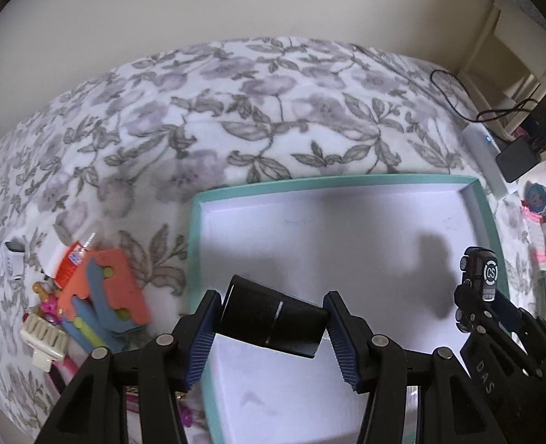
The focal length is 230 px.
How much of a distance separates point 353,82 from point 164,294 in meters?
0.32

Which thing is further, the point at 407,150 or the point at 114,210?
the point at 407,150

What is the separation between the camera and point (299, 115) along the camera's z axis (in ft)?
0.75

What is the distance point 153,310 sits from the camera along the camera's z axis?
0.529 feet

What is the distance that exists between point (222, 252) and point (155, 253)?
0.198 ft

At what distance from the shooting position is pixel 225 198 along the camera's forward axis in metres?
0.17

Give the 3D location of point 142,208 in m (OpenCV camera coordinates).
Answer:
(-0.120, -0.013, 0.192)

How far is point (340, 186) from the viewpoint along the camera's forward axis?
180mm

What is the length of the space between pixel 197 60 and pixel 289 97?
0.17 m

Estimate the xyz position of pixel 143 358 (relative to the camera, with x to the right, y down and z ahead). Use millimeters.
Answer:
(-42, 44, 58)

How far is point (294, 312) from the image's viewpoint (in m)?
0.10

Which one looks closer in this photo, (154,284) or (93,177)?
(154,284)

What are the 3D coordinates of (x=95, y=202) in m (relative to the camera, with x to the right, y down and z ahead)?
(-0.189, -0.023, 0.195)

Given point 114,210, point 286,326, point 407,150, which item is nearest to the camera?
point 286,326

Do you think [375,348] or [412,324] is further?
[412,324]

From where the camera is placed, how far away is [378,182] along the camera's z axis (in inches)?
7.08

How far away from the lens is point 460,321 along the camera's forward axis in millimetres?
125

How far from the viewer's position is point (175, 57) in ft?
0.94

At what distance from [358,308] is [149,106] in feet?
1.05

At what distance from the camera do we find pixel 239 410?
133 millimetres

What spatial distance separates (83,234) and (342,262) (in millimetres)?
252

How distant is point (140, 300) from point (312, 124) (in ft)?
0.75

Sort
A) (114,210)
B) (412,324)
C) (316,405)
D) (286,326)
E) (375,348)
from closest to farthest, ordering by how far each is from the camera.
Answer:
1. (375,348)
2. (286,326)
3. (316,405)
4. (412,324)
5. (114,210)
